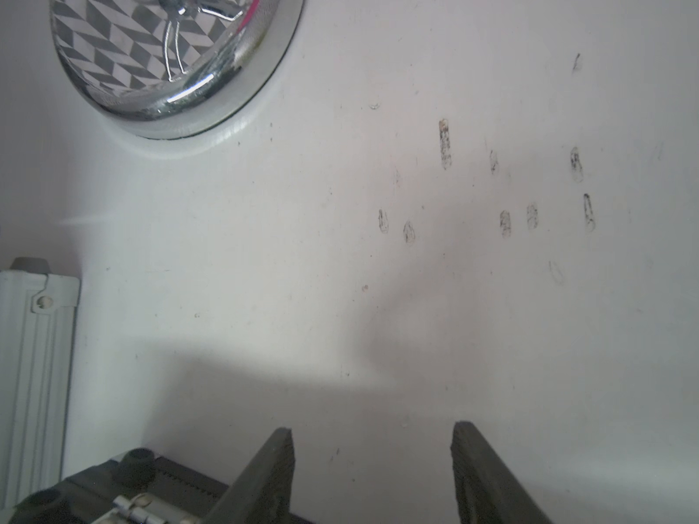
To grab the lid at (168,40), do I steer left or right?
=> left
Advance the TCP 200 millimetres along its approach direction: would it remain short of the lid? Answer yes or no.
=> no
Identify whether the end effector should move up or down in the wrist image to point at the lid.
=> up
